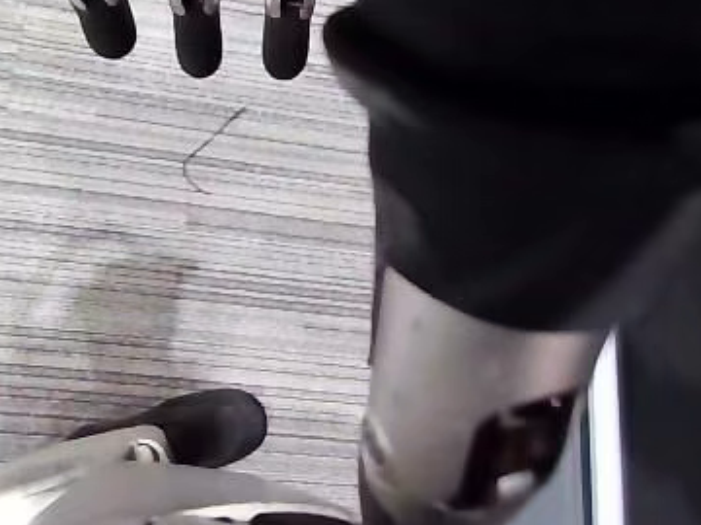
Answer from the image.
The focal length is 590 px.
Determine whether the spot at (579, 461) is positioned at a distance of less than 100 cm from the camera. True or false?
true
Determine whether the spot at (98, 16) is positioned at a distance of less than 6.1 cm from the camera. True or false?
false
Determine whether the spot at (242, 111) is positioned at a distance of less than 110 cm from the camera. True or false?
true
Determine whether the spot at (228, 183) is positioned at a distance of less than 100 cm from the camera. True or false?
true
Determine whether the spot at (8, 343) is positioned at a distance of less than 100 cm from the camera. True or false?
true
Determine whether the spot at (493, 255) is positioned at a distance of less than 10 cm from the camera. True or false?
true
